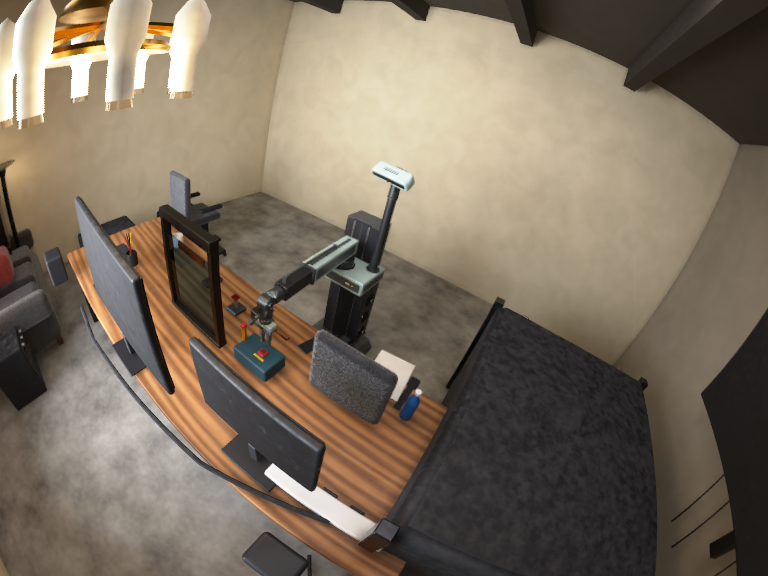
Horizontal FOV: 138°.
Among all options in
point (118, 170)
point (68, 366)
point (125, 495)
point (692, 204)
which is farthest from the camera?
point (118, 170)

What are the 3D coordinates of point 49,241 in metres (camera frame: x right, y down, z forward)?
(-3.836, -0.533, 2.165)

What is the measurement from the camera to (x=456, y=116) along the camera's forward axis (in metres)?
3.243

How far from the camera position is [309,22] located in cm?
343.8

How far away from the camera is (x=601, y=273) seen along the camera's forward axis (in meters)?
3.126

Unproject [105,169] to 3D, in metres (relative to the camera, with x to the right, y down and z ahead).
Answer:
(-3.257, -1.386, 2.526)

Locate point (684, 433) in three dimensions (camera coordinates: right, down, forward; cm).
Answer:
(238.0, 115.3, 152.1)

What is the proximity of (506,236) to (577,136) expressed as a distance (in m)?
1.460

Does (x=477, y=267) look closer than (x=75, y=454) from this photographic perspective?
No

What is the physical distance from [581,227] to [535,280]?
34.37 inches

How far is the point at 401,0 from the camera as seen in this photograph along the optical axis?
2.297 metres

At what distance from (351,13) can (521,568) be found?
5.326m

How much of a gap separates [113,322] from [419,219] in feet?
11.538

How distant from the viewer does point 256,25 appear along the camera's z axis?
3157 mm

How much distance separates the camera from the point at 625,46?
1630mm

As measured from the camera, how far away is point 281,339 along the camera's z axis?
1.729m

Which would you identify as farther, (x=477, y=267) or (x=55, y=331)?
(x=477, y=267)

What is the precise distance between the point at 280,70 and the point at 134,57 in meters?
4.789

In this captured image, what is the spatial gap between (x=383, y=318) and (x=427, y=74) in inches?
113.66

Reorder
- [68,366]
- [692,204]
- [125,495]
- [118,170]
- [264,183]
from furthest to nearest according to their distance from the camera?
[264,183] → [118,170] → [692,204] → [68,366] → [125,495]

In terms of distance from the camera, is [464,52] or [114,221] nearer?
[114,221]

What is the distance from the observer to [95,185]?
249.3 centimetres

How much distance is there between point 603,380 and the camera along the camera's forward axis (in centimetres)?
166.0
